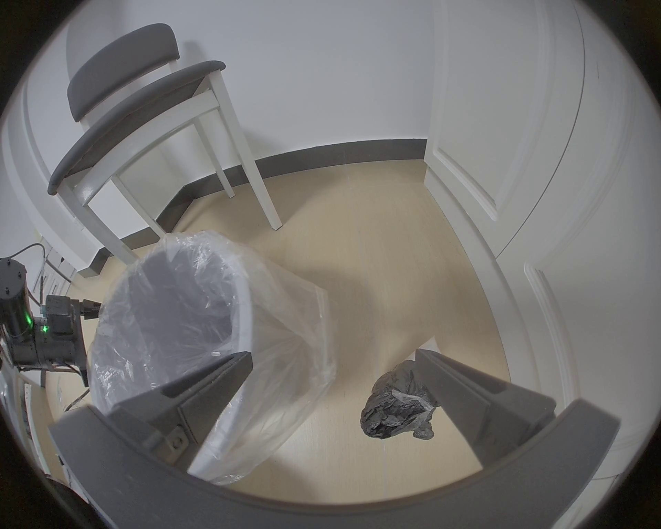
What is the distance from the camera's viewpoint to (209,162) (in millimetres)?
633

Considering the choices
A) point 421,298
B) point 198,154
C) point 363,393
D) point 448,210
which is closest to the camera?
point 363,393

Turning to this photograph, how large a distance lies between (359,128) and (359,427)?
2.830ft

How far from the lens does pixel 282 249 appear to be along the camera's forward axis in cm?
46.6

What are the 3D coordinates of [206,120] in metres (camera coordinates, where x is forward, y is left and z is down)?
(0.487, 0.491, -0.571)

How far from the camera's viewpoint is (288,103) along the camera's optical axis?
0.488 meters

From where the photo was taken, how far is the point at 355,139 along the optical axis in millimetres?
615

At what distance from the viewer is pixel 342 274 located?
397 mm

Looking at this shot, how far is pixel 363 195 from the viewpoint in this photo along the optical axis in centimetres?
55.5

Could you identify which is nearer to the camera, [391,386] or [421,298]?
[391,386]

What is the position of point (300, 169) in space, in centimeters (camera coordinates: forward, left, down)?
(70.7, 13.0, -41.4)

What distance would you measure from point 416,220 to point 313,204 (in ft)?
1.054

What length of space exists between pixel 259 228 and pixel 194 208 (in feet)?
1.631

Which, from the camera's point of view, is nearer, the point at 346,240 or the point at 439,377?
the point at 439,377

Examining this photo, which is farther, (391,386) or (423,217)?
(423,217)

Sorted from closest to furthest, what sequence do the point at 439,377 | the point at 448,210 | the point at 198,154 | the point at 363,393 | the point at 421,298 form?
the point at 439,377
the point at 363,393
the point at 421,298
the point at 448,210
the point at 198,154

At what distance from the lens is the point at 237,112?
490 millimetres

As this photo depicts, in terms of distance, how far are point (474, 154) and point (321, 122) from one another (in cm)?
53.8

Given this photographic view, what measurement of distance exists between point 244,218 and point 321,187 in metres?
0.297

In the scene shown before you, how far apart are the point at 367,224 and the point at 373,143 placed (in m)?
0.412

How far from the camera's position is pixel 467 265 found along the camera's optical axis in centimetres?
36.1

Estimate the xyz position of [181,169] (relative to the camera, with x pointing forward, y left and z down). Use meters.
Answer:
(0.627, 0.706, -0.455)

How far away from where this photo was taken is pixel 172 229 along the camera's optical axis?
64.0cm
